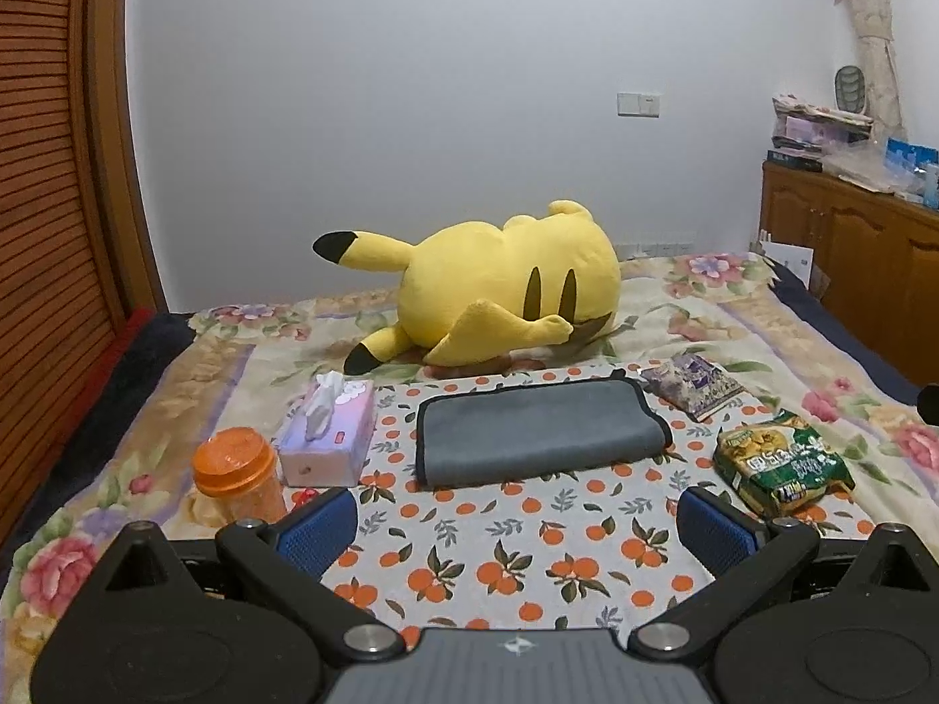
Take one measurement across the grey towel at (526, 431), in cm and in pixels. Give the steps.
Real span ≈ 30.6 cm
Endpoints: (416, 447), (656, 413)
Span in pixels = √((656 - 416)² + (447 - 413)²) = 242 px
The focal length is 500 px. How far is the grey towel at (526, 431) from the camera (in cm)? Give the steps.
Distance from the camera = focal length · real span / span in pixels = 500 · 30.6 / 242 = 63.2 cm
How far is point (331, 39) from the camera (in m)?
1.381
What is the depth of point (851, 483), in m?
0.489
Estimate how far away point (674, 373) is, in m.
0.694
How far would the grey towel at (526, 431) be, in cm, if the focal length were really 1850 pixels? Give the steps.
Distance from the camera = focal length · real span / span in pixels = 1850 · 30.6 / 242 = 233.9 cm
